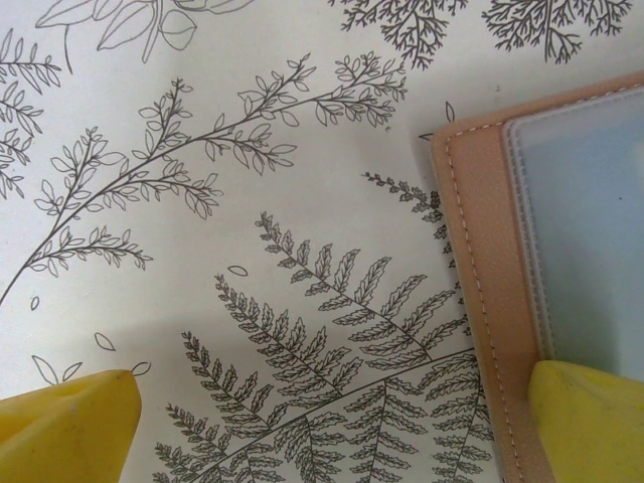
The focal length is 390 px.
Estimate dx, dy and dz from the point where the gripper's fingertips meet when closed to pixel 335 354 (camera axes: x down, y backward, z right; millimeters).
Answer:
(-5, -8, 1)

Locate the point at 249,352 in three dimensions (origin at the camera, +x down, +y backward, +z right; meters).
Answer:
(0.029, -0.103, -0.020)

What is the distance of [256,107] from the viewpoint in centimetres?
9.8

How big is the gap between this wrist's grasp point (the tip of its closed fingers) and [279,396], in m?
0.018

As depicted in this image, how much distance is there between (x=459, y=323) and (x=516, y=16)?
75 mm

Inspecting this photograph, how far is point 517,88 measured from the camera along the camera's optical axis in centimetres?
9.3

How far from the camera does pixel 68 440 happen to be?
0.072 metres

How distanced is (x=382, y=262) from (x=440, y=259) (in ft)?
0.047

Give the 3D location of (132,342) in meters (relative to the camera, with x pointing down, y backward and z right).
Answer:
(0.027, -0.106, -0.052)

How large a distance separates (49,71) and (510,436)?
5.93 inches

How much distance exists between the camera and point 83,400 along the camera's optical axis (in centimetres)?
7.6

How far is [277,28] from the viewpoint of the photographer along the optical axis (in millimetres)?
96

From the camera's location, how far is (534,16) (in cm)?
9.1

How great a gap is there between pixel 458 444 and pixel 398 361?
0.088 ft

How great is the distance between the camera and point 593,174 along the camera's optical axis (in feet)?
0.291

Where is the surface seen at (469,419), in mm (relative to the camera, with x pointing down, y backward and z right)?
(46, -100, 37)

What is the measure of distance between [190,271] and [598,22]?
11.6 cm

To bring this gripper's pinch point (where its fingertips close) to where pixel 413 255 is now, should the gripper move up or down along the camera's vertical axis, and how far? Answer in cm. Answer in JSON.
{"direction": "up", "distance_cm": 3.1}

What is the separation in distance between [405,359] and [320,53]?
0.079 m

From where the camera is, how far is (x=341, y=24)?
95 millimetres

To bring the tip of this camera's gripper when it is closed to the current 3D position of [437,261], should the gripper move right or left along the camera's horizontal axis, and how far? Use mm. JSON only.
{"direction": "right", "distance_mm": 26}

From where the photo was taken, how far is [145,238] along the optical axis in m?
0.103
